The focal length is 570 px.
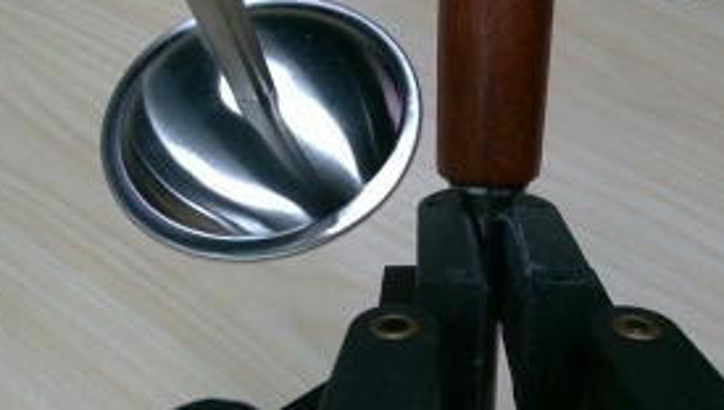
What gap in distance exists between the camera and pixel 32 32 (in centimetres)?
31.8

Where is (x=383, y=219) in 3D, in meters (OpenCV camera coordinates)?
(0.010, 0.006, 0.249)

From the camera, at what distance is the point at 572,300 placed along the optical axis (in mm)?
71

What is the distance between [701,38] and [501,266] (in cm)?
26.0

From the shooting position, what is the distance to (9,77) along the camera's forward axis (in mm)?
305

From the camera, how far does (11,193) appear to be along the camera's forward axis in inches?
10.80

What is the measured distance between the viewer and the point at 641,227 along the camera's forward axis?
0.235 metres

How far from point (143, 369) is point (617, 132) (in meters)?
0.227

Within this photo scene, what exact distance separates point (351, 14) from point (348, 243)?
12.3 centimetres

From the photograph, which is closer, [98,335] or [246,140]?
[98,335]

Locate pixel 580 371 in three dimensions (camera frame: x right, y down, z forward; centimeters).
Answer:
(2.9, 2.2, 7.3)

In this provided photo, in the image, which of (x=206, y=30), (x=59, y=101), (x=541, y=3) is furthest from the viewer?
(x=59, y=101)

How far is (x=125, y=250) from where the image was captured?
10.06 inches

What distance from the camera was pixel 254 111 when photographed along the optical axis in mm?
272

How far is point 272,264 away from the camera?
0.246 meters

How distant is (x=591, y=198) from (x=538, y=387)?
0.616ft

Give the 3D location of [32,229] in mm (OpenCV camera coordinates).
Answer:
(-140, 11, 264)

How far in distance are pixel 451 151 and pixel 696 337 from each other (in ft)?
0.585

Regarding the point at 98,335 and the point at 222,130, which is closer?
the point at 98,335

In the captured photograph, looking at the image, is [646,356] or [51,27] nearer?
[646,356]

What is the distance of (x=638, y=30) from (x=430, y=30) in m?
0.109

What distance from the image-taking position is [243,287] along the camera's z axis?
0.795ft

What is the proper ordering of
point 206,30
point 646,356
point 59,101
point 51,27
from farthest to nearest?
point 51,27 → point 59,101 → point 206,30 → point 646,356
